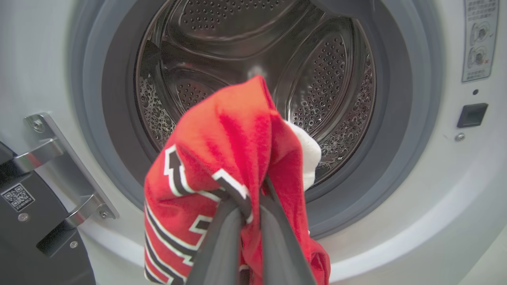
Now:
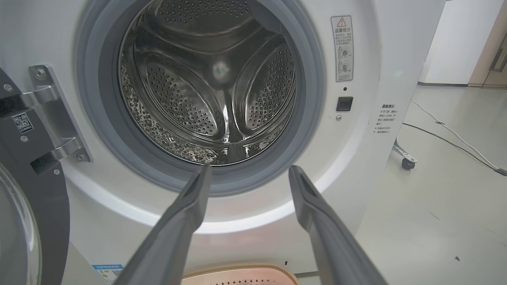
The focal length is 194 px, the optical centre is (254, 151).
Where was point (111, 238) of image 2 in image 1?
out of view
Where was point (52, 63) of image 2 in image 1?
[49, 109]
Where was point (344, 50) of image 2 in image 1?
[480, 29]
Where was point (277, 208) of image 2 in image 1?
[351, 256]
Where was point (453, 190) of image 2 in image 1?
out of view
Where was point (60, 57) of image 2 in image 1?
[56, 101]
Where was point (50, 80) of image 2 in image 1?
[50, 132]
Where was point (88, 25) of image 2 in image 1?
[79, 52]
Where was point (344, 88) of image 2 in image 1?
[475, 92]
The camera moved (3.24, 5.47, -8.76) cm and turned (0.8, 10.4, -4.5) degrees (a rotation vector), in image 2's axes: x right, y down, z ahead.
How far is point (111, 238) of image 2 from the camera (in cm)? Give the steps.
Match in image 1: out of view, so can't triangulate
Estimated depth ≈ 35.4 cm
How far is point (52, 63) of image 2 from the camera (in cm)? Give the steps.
Match in image 1: (49, 109)
Lens distortion: too large to triangulate
Estimated depth ≈ 21.9 cm
